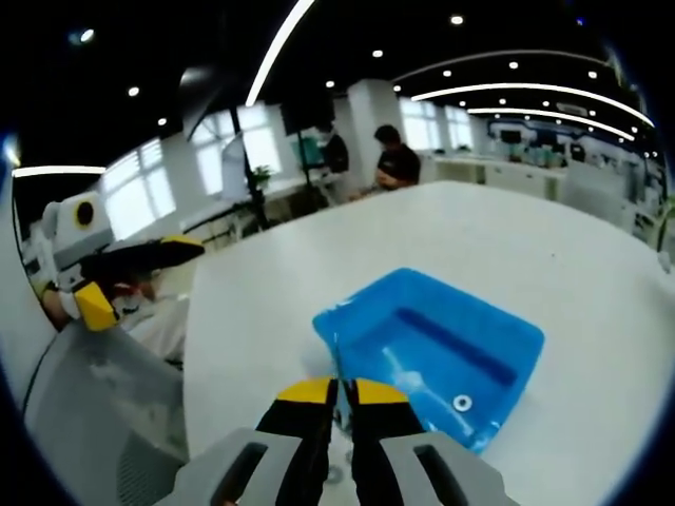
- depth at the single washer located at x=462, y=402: 0.14m
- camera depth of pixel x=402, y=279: 0.24m
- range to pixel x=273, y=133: 3.11m
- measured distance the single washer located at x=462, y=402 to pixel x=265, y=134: 3.98m
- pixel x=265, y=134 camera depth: 3.06m
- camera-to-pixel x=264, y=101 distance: 2.82m
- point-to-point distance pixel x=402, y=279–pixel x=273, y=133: 3.86m
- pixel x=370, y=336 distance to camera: 0.23m
